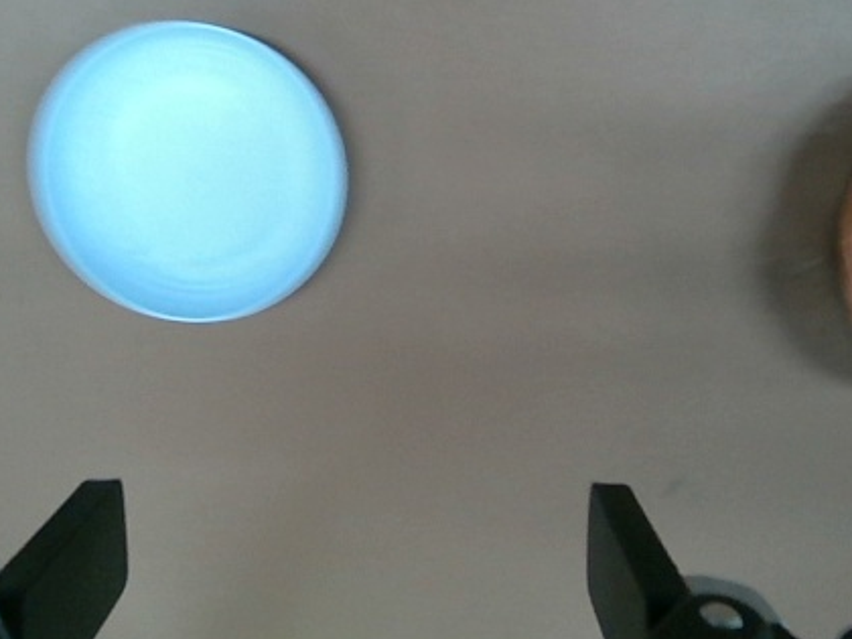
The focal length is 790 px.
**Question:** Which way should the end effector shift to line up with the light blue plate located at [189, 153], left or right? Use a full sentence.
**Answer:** Relative to the gripper, the light blue plate is on the left.

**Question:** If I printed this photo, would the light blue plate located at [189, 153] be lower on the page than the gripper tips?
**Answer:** No.

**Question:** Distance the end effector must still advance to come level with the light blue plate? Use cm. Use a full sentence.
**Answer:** The approach-axis offset between the TCP and the light blue plate is 37.0 centimetres.

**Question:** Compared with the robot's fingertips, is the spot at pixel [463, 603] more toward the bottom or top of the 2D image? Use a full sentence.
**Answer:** The spot at pixel [463, 603] is nearer the bottom of the 2D image than the robot's fingertips.

